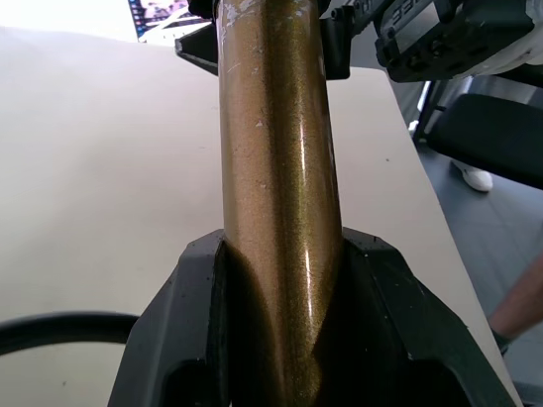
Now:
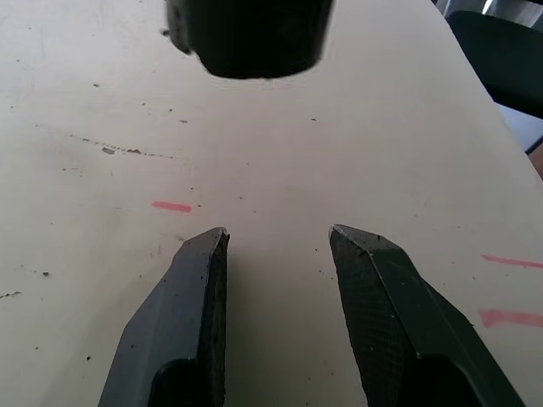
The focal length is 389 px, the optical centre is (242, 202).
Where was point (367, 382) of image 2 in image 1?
on the gripper
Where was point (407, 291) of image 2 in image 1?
on the gripper
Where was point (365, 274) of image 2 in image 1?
on the gripper
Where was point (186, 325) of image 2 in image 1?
on the gripper
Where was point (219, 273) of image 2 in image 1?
on the gripper
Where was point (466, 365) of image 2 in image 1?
on the gripper
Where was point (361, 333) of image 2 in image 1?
on the gripper
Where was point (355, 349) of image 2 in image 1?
on the gripper
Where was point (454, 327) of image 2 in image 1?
on the gripper
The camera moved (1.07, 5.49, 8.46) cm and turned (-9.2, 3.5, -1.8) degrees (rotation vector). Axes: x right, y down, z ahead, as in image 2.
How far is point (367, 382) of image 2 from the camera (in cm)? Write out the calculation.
In image 1: it moves with the camera, so can't triangulate
Depth by eye ≈ 7.4 cm
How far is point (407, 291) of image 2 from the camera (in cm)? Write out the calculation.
In image 1: it moves with the camera, so can't triangulate
Depth by eye ≈ 6.8 cm
